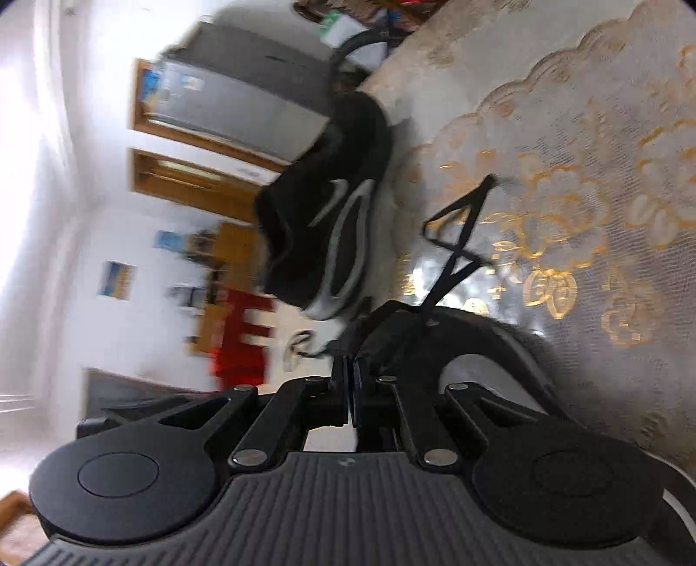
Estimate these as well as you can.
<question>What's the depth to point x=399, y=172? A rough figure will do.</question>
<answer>37 centimetres</answer>
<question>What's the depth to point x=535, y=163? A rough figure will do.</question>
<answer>21 centimetres</answer>
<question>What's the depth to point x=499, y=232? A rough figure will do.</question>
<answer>23 centimetres</answer>
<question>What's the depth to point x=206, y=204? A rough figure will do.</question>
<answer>342 centimetres</answer>
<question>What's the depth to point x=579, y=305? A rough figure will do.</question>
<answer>16 centimetres</answer>
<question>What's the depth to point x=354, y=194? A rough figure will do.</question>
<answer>37 centimetres</answer>
